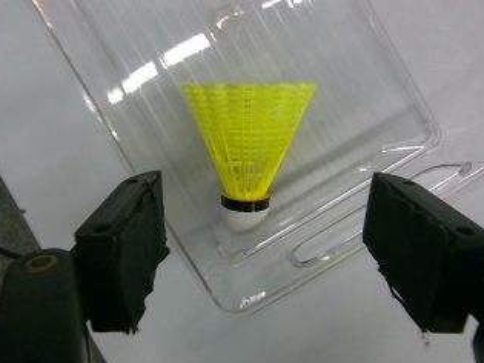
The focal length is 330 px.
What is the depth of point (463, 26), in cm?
19.6
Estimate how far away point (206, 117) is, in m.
0.161
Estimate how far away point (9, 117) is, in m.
0.192
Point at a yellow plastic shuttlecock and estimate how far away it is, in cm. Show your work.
Pixel: (251, 142)
Edge pixels: (249, 83), (249, 226)
Apparent size = 226 − 83 = 143 px
True size ≈ 7.3 cm
Distance = focal length × true size / apparent size = 330 × 7.3 / 143 = 16.8 cm
